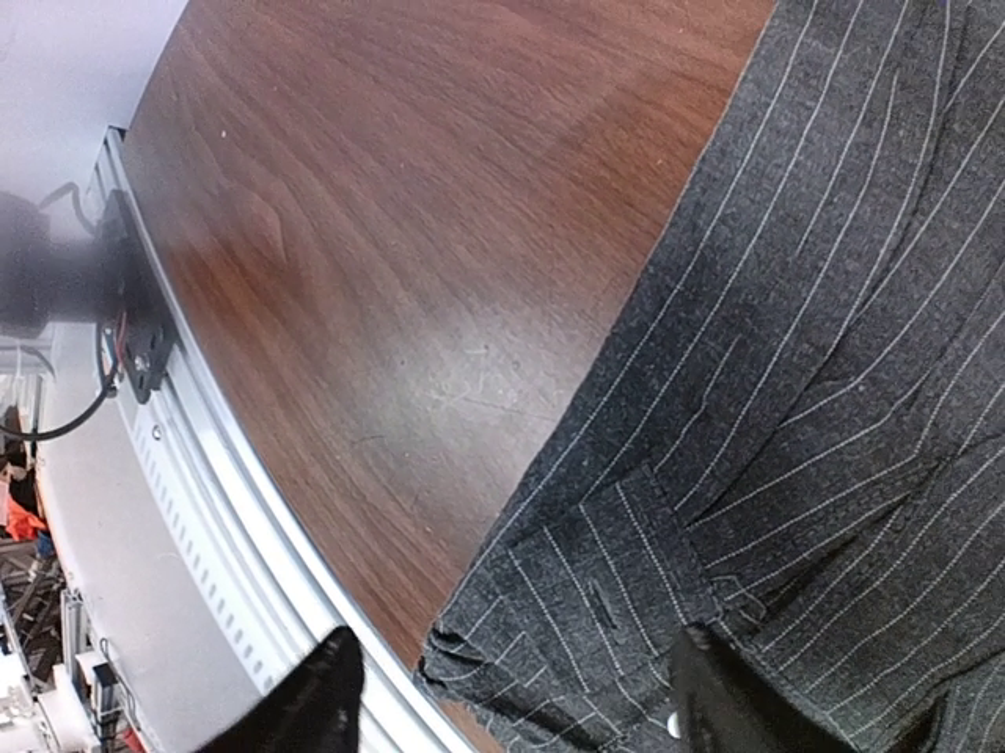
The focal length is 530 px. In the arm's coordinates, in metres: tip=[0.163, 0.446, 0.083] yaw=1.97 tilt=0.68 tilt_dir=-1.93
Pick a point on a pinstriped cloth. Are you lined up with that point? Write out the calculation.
Pinstriped cloth: pixel (770, 469)
Going straight down, the gripper lands at: (609, 582)
Gap right in the picture ~ 0.040 m
Gap up in the picture ~ 0.031 m
Picture right, in the arm's axes = (cos(yaw), sin(yaw)) = (cos(1.97), sin(1.97)) = (-0.389, 0.921)
Picture up, in the arm's axes = (-sin(yaw), cos(yaw)) = (-0.921, -0.389)
Move = gap right * picture right + gap up * picture up = 0.040 * (-0.389, 0.921) + 0.031 * (-0.921, -0.389) = (-0.044, 0.025) m
Goal = tip + move = (0.163, 0.446) + (-0.044, 0.025) = (0.119, 0.471) m
Distance to move = sqrt((-0.044)**2 + 0.025**2) = 0.051 m
Lined up (within 0.02 m)? 0.051 >= 0.02, so no
